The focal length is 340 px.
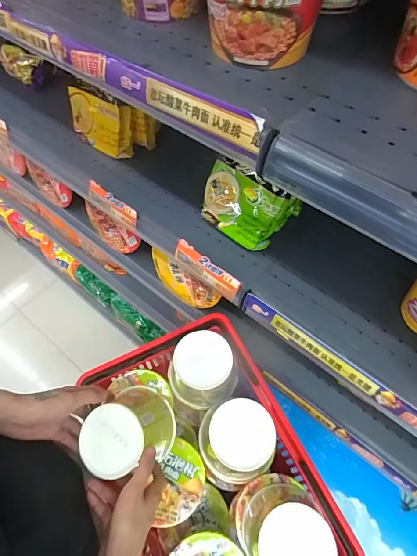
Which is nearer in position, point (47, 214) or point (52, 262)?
point (47, 214)

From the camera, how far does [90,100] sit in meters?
0.643

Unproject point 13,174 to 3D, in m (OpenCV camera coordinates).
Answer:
(-0.568, -0.303, 1.003)

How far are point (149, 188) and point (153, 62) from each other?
0.310 metres

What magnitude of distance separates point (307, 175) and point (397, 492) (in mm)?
793

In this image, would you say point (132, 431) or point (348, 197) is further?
point (132, 431)

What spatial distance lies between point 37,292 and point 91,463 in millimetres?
1276

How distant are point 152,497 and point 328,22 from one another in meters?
0.634

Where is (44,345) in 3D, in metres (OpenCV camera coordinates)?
(-0.716, 0.297, 1.504)

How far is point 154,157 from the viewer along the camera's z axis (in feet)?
2.404

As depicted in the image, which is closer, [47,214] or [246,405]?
[246,405]

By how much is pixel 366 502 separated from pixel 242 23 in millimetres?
893

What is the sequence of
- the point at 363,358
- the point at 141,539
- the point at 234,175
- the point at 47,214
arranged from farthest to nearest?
the point at 47,214
the point at 234,175
the point at 363,358
the point at 141,539

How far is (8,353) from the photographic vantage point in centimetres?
149.6

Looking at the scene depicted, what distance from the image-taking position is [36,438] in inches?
18.93

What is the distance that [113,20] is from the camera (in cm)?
39.4

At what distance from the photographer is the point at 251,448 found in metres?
0.525

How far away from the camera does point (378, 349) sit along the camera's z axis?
48.7 centimetres

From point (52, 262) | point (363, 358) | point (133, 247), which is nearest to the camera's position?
point (363, 358)

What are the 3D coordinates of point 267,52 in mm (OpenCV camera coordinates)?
(56, -215, 326)

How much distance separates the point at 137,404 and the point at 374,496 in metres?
0.588

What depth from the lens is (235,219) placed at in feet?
1.800

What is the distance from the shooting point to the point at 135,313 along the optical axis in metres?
1.216
